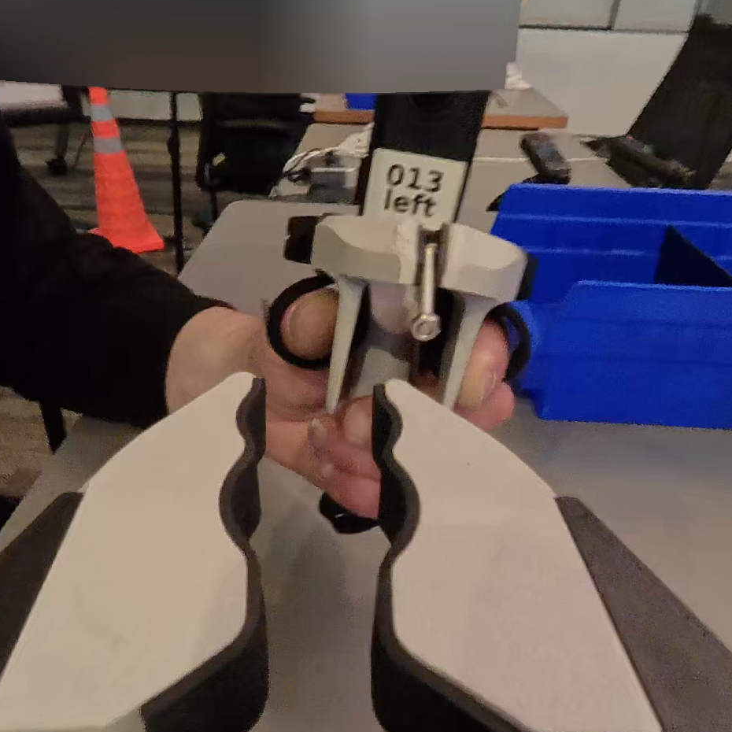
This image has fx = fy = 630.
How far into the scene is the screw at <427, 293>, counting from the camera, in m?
0.14 metres
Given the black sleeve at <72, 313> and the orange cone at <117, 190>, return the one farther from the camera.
the orange cone
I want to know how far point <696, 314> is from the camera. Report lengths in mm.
380 millimetres
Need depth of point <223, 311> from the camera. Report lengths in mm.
352 millimetres
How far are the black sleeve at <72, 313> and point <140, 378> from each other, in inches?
3 inches
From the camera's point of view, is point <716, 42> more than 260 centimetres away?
no
